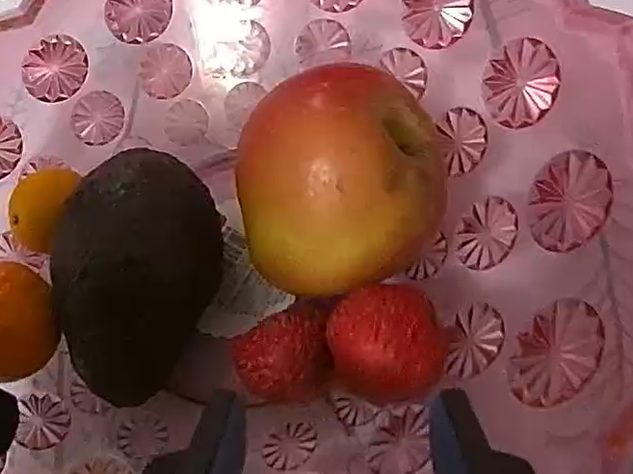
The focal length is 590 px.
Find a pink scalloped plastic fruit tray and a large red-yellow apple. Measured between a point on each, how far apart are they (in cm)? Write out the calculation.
Pink scalloped plastic fruit tray: at (556, 264), depth ≈ 14.9 cm
Large red-yellow apple: at (342, 177), depth ≈ 14.8 cm
Gap in the image plane ≈ 6.1 cm
Depth gap = 14.9 − 14.8 = 0.1 cm
Distance = √(gap in the image plane² + depth gap²) = √(6.1² + 0.1²) = 6.1 cm
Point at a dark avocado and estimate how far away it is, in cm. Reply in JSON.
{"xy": [139, 234], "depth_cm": 16.5}
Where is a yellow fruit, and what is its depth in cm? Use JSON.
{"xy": [37, 199], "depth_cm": 18.7}
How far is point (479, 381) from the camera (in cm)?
15.1
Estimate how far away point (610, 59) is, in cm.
14.4
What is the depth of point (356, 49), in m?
0.210
